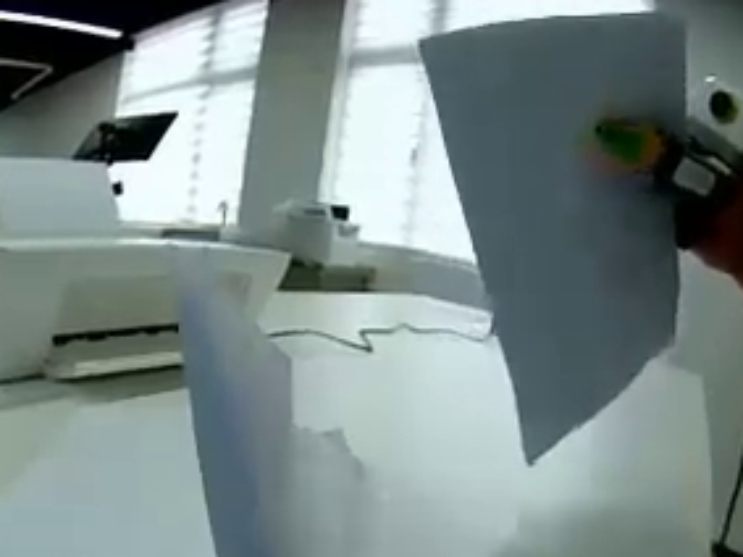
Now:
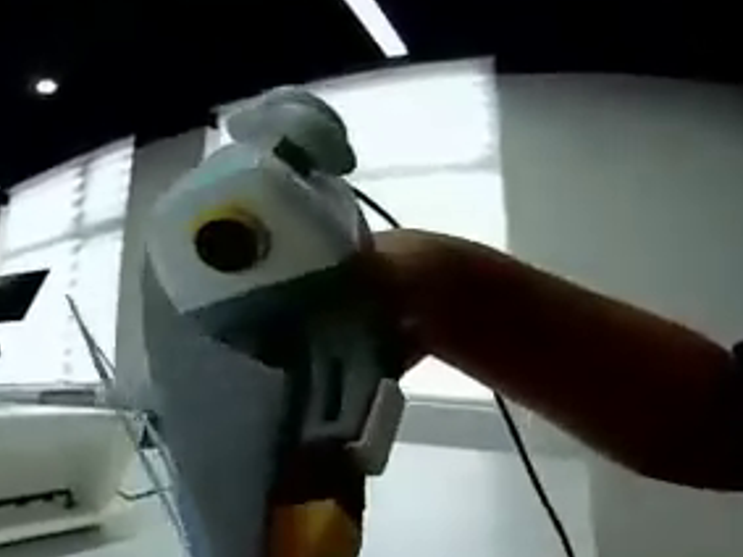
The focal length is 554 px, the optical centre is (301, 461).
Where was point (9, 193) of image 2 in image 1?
[134, 38]
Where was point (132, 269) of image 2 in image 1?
[265, 117]
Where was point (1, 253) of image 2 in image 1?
[124, 96]
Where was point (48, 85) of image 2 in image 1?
out of view
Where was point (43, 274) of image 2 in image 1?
[170, 116]
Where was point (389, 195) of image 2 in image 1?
hidden
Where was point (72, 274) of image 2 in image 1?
[199, 118]
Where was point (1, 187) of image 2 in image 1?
[125, 33]
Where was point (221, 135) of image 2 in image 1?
out of view
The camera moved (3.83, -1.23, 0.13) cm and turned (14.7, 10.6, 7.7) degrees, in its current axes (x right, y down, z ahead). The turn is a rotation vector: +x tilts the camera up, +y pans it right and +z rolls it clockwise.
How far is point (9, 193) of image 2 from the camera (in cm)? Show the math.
Match in image 1: (134, 38)
Lens distortion: too large to triangulate
Depth ≈ 392.6 cm
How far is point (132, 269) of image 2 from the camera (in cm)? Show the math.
Match in image 1: (265, 117)
Lens distortion: too large to triangulate
Depth ≈ 326.0 cm
